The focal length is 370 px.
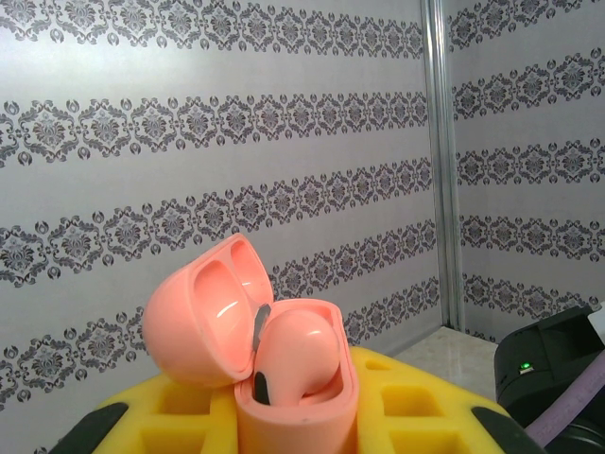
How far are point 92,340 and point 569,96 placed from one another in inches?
31.36

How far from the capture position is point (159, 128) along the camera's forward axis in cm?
49.5

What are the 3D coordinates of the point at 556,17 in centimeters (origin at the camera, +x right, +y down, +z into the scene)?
(41.5, -33.9, 58.8)

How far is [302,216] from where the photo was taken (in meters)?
0.63

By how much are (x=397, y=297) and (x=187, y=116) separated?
1.767ft

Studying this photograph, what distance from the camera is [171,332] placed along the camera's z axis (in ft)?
0.18

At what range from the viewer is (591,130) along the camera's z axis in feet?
1.90

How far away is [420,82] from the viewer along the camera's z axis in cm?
76.5

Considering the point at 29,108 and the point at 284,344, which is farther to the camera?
the point at 29,108

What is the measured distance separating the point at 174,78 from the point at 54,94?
14.5 cm

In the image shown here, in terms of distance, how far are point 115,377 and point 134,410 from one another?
1.648 feet

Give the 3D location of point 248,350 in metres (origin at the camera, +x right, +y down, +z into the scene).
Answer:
(-0.009, 0.022, 0.067)

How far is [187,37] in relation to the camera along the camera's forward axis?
1.660 ft

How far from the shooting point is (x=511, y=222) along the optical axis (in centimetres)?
71.6

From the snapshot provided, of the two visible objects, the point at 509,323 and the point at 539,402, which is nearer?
the point at 539,402

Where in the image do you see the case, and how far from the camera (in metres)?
[312,407], 0.057 metres

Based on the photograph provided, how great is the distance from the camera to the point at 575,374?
16.7 centimetres

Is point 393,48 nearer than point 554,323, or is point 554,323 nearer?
point 554,323
